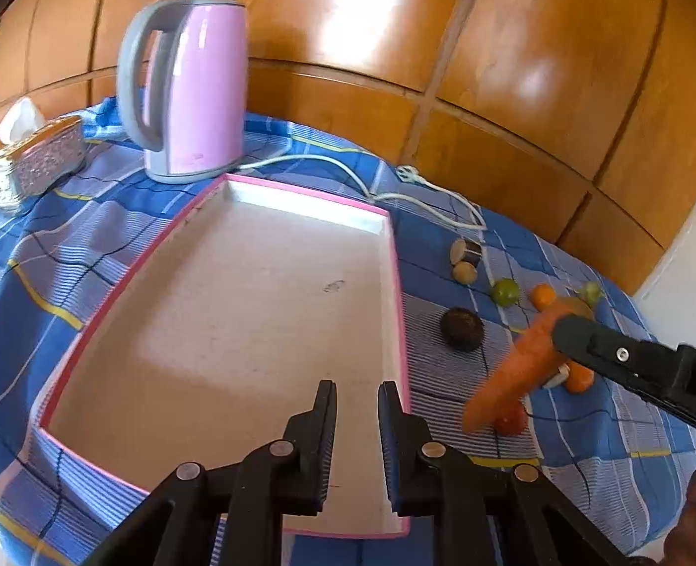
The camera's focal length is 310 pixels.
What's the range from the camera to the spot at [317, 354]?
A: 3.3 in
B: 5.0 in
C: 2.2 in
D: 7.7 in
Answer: D
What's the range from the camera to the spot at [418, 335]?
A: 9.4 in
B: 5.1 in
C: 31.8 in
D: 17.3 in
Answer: A
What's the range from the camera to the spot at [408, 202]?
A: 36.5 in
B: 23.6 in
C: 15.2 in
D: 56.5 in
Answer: C
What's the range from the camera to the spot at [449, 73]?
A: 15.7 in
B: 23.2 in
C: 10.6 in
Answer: A
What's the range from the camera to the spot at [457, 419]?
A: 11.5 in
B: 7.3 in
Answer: B
